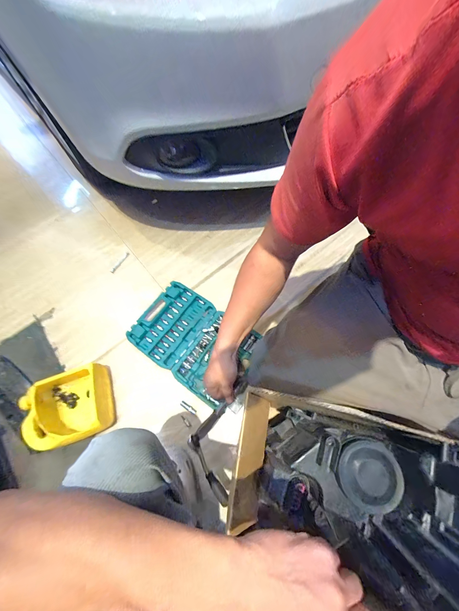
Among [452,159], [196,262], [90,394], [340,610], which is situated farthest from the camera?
[196,262]

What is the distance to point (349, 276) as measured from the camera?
461mm

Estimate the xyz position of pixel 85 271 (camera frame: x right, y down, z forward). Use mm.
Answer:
(-529, -126, 859)

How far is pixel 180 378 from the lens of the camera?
687mm

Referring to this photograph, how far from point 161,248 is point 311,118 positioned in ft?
2.510

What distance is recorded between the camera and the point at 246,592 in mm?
179

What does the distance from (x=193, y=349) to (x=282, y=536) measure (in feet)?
1.740

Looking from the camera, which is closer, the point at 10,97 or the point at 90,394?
the point at 90,394

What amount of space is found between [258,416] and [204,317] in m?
0.397

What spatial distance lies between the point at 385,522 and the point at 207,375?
1.082 feet

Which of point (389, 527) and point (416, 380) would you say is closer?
point (389, 527)

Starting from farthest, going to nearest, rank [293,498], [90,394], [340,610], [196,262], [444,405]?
[196,262]
[90,394]
[444,405]
[293,498]
[340,610]

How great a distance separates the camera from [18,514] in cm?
20.5

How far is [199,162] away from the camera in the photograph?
24.58 inches

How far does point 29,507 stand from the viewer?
0.209 m

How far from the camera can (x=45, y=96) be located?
1.794 ft

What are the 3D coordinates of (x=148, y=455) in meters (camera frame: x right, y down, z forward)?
(-0.096, 0.179, 0.280)

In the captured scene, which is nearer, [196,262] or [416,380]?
[416,380]

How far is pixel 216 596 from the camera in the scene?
0.179 m

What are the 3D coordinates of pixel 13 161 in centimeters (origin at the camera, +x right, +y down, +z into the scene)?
(-97.7, -65.0, 105.8)

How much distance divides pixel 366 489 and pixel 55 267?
3.414 ft

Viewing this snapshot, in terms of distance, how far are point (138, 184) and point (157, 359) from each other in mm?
531

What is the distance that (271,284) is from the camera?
0.439 meters
